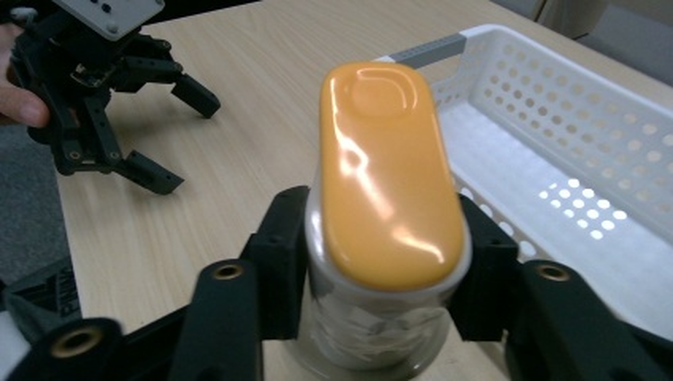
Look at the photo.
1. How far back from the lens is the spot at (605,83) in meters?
0.254 m.
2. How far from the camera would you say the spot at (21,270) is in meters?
0.871 m.
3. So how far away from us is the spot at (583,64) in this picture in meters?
0.420 m.
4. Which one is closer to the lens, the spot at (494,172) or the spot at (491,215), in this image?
The spot at (491,215).
